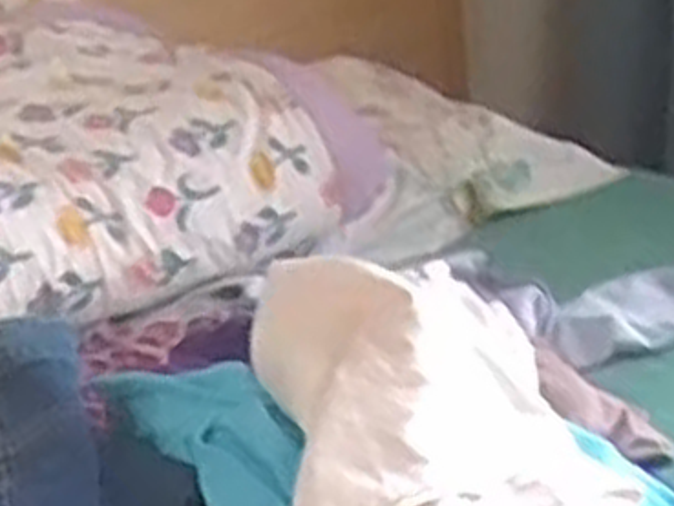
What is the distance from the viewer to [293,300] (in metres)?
0.855

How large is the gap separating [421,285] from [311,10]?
1028mm

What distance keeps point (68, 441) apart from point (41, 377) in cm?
4.4

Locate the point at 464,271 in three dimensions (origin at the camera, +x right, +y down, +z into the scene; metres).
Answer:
(0.121, 0.017, 1.303)

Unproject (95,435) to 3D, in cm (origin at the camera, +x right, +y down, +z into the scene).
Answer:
(-14.7, 11.2, 85.8)

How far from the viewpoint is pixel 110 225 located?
1.168 meters

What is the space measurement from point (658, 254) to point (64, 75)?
2.159ft

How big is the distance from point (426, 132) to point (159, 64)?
327 millimetres

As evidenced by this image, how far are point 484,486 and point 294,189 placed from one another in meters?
0.593

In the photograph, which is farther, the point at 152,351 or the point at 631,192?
the point at 631,192

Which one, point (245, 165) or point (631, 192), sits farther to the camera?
point (631, 192)

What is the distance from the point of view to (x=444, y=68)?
6.491ft

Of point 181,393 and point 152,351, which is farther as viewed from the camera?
point 152,351

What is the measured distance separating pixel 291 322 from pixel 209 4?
0.951 meters

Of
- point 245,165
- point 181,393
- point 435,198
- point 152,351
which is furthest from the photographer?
point 435,198

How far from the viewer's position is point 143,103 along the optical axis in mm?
1276

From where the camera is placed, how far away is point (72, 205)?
3.791ft

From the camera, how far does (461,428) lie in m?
0.735

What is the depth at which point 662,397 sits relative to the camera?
1.160m

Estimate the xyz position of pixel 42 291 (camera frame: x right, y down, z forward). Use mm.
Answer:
(-232, 31, 1119)

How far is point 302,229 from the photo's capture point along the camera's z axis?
1.280 meters

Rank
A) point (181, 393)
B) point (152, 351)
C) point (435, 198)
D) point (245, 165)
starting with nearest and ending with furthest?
point (181, 393)
point (152, 351)
point (245, 165)
point (435, 198)

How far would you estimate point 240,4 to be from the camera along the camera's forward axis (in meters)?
1.742
